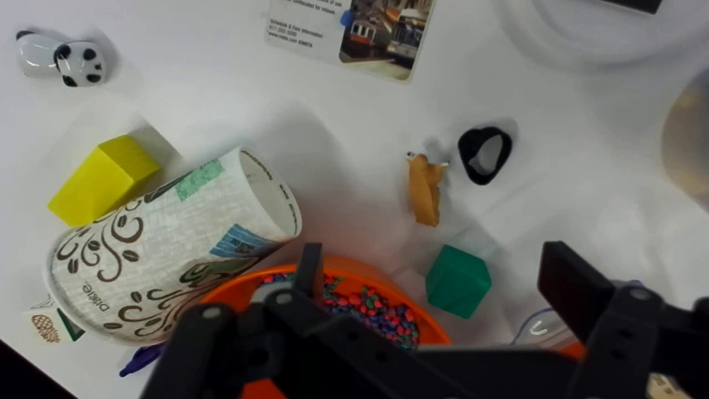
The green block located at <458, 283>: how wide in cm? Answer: 3.6 cm.
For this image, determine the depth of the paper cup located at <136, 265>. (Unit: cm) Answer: 20.8 cm.
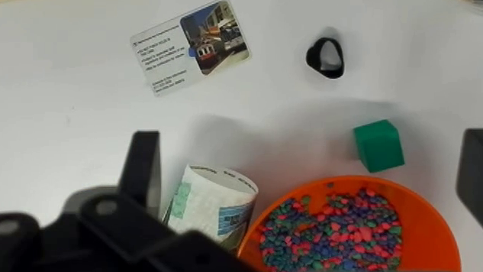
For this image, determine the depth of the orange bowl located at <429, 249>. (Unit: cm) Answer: 46.4 cm.
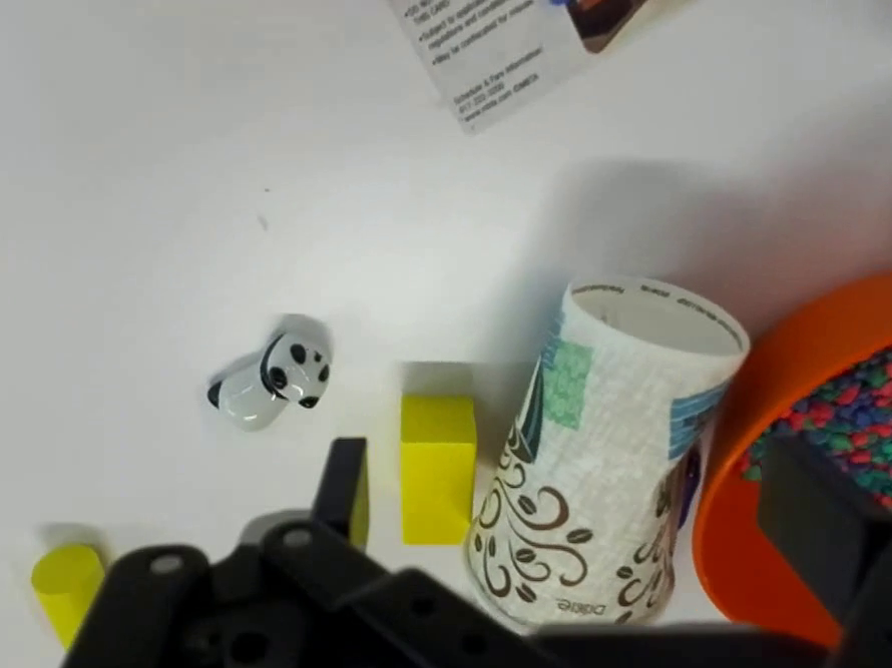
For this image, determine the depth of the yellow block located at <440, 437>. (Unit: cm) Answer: 28.6 cm.
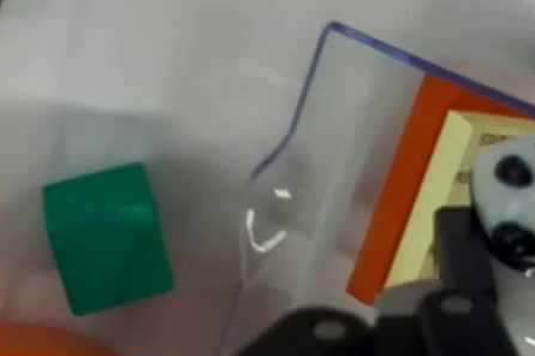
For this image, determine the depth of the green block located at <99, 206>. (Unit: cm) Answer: 24.0 cm.
